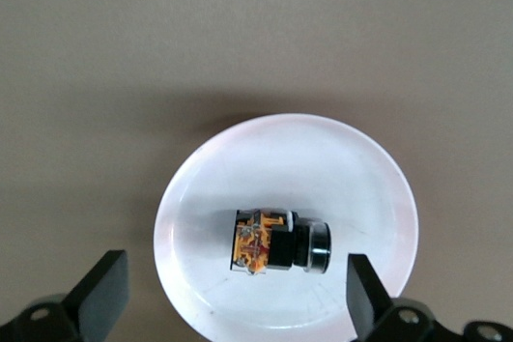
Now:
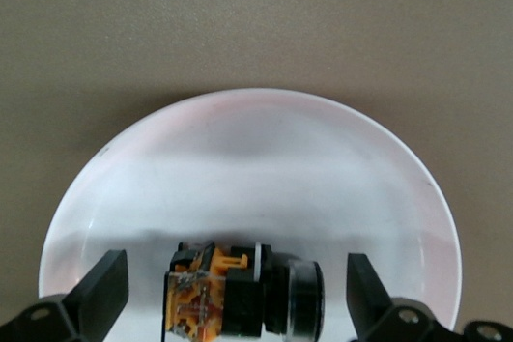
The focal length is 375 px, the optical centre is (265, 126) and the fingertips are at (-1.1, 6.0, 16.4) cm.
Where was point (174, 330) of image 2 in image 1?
[238, 261]
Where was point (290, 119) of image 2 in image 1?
[312, 131]
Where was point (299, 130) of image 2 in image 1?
[317, 139]
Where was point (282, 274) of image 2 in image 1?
[305, 229]
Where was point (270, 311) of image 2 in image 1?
[298, 250]
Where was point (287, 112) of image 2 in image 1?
[310, 127]
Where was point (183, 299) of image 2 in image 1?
[244, 241]
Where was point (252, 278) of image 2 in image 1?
[287, 229]
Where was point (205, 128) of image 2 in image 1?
[257, 135]
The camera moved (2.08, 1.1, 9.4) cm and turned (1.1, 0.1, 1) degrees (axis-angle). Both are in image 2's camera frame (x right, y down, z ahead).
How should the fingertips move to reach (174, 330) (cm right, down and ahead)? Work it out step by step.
Same point in image 1: (238, 261)
Lens distortion: small
Without the rotation = (238, 261) rotated by (-1.1, -0.1, -1) degrees = (240, 270)
Parallax in x = 240 − 174 = 66 px
Pixels from centre = 240 − 265 = -25 px
Depth = (focal length × move right − pixels from centre × move ahead) ÷ parallax = (375 × 2.08 − (-25) × 9.4) ÷ 66 = (780 − (-235)) ÷ 66 = 1015 ÷ 66 = 15.4 cm
Right of the camera = (x − centre x) × depth ÷ focal length = (174 − 265) × 15.4 ÷ 375 = -3.7 cm
Down from the camera = (y − centre y) × depth ÷ focal length = (330 − 126) × 15.4 ÷ 375 = 8.4 cm
Offset = (right, down, depth) − fingertips = (-3.7, 8.4, 15.4) − (-1.1, 6.0, 16.4) = (-2.6, 2.4, -1.0) cm
Between the fingers? no
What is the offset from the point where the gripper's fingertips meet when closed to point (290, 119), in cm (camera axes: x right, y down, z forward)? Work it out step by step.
Same point in image 1: (312, 131)
Lens distortion: small, but the point shifts too little to triangulate reliably
Depth ≈ 16.1 cm
Right of the camera = (x − centre x) × depth ÷ focal length = (290 − 265) × 16.1 ÷ 375 = 1.1 cm
Down from the camera = (y − centre y) × depth ÷ focal length = (119 − 126) × 16.1 ÷ 375 = -0.3 cm
Offset = (right, down, depth) − fingertips = (1.1, -0.3, 16.1) − (-1.1, 6.0, 16.4) = (2.2, -6.3, -0.3) cm
Between the fingers? no
